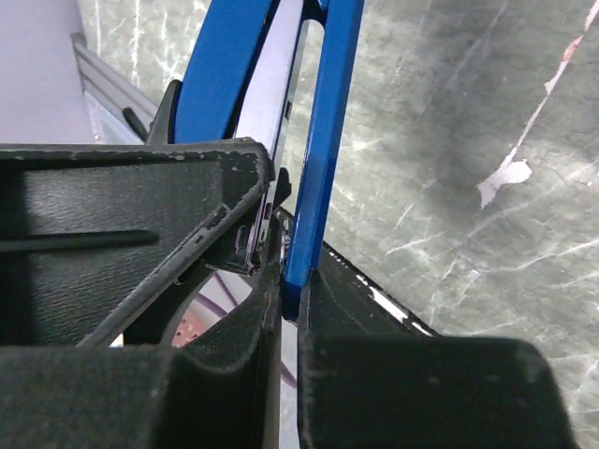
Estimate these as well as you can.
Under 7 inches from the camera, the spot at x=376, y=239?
no
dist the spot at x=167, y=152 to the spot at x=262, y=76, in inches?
about 1.9 inches
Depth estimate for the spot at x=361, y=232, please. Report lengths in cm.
about 28.6 centimeters
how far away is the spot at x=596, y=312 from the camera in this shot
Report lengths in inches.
about 7.4 inches
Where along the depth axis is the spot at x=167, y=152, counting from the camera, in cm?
about 10.4 centimeters
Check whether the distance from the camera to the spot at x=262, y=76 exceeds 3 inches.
yes
